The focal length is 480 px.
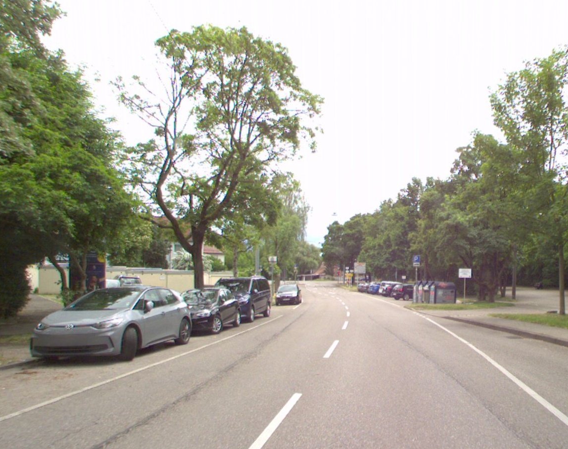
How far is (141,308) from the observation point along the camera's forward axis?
1145 centimetres

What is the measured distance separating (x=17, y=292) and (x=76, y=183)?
5.34 meters

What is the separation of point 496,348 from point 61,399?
26.8 feet

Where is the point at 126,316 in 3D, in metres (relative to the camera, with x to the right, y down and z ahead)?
(-3.10, 1.92, 10.80)

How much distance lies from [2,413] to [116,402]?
122cm

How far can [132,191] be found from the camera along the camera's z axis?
15.6 metres

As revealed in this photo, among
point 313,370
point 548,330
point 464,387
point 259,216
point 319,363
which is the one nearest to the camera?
point 464,387

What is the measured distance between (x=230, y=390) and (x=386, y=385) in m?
2.31

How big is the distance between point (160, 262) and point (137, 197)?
47362mm

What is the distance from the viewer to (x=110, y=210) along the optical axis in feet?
53.4

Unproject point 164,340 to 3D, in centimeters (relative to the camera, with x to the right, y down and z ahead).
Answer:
(-270, 277, 1216)

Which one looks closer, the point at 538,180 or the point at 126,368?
the point at 126,368

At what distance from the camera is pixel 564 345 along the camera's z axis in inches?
392

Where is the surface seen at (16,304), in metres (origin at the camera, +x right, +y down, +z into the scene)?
(-8.37, 2.70, 17.87)

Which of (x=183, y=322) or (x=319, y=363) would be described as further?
(x=183, y=322)

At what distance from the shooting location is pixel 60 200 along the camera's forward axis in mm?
14268

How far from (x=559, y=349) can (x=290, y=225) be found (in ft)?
161

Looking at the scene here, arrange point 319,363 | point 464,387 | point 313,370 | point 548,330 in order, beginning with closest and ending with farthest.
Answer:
1. point 464,387
2. point 313,370
3. point 319,363
4. point 548,330

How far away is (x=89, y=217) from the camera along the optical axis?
14.8m

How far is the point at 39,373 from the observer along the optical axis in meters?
9.59

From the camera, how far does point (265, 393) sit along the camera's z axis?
687 cm

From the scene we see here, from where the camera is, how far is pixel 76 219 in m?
15.0

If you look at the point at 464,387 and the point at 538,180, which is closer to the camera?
the point at 464,387
